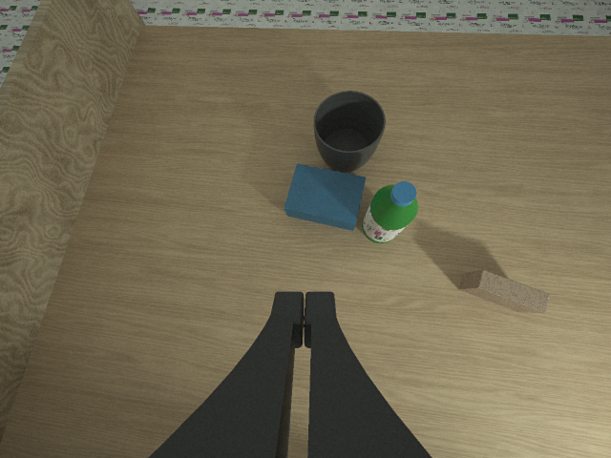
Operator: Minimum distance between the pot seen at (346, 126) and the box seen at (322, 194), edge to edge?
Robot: About 0.5 inches
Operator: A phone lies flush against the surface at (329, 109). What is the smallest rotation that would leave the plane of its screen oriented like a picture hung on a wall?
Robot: About 3 deg
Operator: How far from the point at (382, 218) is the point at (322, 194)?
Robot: About 5.3 inches
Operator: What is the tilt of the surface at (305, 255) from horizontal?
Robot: About 0 deg
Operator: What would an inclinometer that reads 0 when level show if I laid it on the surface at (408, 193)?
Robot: About 0 deg
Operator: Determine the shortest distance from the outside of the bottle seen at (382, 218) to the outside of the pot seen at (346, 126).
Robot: About 3.0 inches
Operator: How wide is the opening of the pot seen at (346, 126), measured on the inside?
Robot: About 4.5 inches
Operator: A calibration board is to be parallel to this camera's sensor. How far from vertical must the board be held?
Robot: About 75 deg
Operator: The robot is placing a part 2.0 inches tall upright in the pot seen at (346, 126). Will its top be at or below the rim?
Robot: Yes
